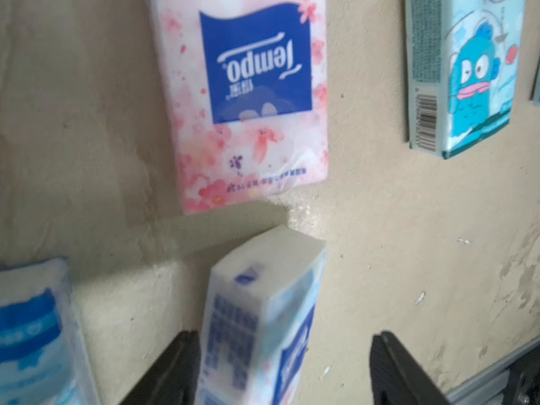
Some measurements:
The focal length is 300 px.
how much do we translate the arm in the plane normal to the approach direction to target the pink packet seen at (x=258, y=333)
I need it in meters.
0.009 m left, 0.005 m up
